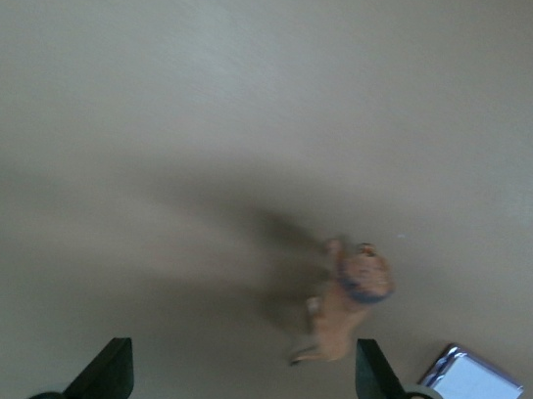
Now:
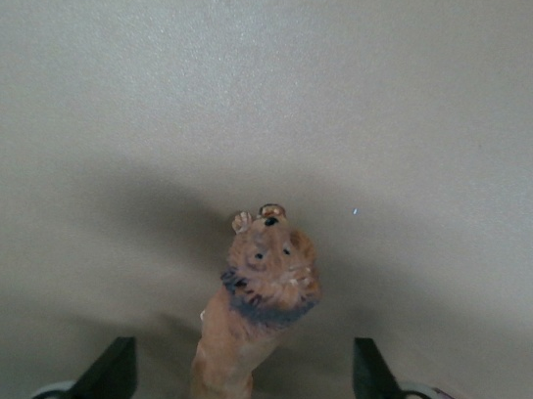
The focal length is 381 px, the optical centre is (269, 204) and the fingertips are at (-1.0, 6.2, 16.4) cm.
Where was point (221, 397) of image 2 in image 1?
[336, 344]
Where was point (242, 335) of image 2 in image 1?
[352, 309]
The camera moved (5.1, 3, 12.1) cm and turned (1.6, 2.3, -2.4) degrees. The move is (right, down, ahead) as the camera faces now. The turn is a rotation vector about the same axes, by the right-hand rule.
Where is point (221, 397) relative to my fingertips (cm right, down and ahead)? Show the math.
Same point in image 1: (336, 344)
Lens distortion: small
Corrected for the turn = (336, 344) rotated by (-1.6, -2.3, 2.4) degrees = (315, 358)
Disparity in x = 315 - 221 = 94 px
Pixels from centre = 315 - 269 = 46 px
Depth = (focal length * move right - pixels from centre * move ahead) / disparity = (381 * 5.1 - 46 * 12.1) / 94 = (1943.1 - 556.6) / 94 = 1386.5 / 94 = 14.8 cm
Right of the camera = (x - centre x) * depth / focal length = (221 - 269) * 14.8 / 381 = -1.9 cm
Down from the camera = (y - centre y) * depth / focal length = (397 - 204) * 14.8 / 381 = 7.5 cm
From the fingertips = (right, down, depth) - fingertips = (-1.9, 7.5, 14.8) - (-1.0, 6.2, 16.4) = (-0.9, 1.3, -1.6) cm
Between the fingers? maybe
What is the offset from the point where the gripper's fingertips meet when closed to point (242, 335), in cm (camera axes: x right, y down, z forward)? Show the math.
Same point in image 1: (352, 309)
Lens distortion: small
Corrected for the turn = (352, 309) rotated by (-1.6, -2.3, 2.4) degrees = (332, 323)
Disparity in x = 332 - 242 = 90 px
Pixels from centre = 332 - 269 = 63 px
Depth = (focal length * move right - pixels from centre * move ahead) / disparity = (381 * 5.1 - 63 * 12.1) / 90 = (1943.1 - 762.3) / 90 = 1180.8 / 90 = 13.1 cm
Right of the camera = (x - centre x) * depth / focal length = (242 - 269) * 13.1 / 381 = -0.9 cm
Down from the camera = (y - centre y) * depth / focal length = (335 - 204) * 13.1 / 381 = 4.5 cm
From the fingertips = (right, down, depth) - fingertips = (-0.9, 4.5, 13.1) - (-1.0, 6.2, 16.4) = (0.1, -1.7, -3.3) cm
Between the fingers? no
